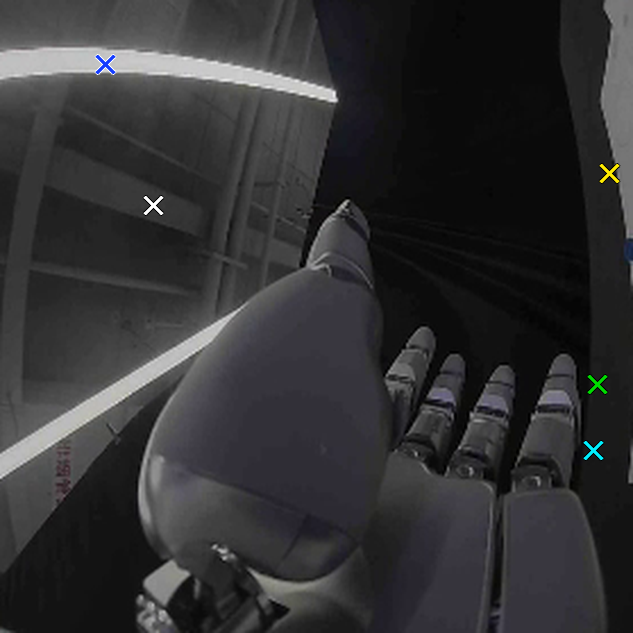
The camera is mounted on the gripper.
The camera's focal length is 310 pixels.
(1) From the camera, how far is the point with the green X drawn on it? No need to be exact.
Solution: 28 cm
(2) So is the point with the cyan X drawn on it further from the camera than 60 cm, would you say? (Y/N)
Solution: N
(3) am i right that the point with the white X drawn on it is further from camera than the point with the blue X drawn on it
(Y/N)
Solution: Y
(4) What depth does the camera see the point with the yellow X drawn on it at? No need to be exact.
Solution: 26 cm
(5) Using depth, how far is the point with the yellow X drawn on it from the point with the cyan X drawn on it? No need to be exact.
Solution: 27 cm
